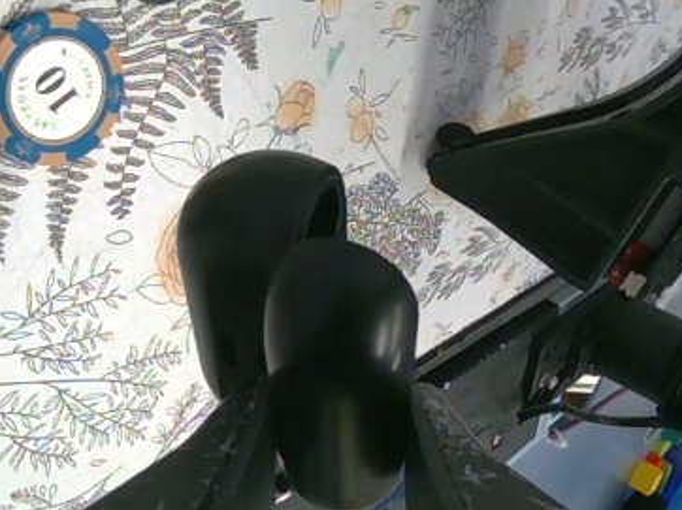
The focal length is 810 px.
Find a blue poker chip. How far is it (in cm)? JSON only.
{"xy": [53, 64], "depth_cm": 20.5}
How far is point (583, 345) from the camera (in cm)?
56.6
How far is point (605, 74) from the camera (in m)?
0.45
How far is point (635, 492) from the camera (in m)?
0.94
